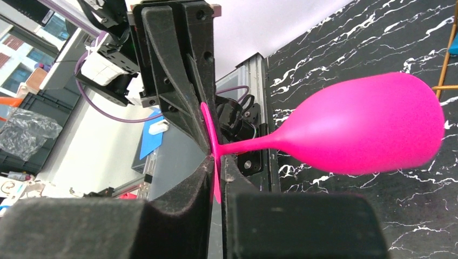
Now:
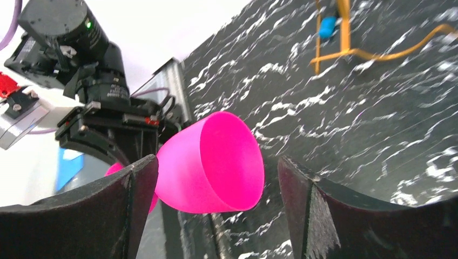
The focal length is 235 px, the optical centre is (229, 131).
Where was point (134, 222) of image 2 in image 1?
on the gripper
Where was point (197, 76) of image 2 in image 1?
[281, 77]
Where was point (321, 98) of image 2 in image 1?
hidden
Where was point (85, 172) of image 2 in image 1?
[162, 149]
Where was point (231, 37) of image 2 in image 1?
[327, 38]
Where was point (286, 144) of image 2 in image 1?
[375, 179]
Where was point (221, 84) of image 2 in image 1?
[307, 92]
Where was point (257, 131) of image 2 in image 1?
hidden
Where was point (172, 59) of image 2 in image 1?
[257, 54]
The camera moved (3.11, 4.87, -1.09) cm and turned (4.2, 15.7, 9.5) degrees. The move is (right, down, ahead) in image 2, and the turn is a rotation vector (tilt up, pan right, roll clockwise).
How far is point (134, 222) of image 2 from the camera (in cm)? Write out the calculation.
Match in image 1: it moves with the camera, so can't triangulate
Depth by eye ≈ 10.9 cm
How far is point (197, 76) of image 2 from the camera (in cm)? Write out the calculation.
Match in image 1: (281, 77)
Lens distortion: small
Corrected for the turn = (281, 77) rotated by (-4.2, -15.7, -9.5) degrees = (208, 93)
Disparity in y = 93 − 76 = 17 px
Pixels from centre = 93 − 131 = -38 px
Depth = (focal length × move down − pixels from centre × move ahead) / disparity = (235 × 4.87 − (-38) × (-1.09)) / 17 = (1144.45 − 41.42) / 17 = 1103.03 / 17 = 64.9 cm
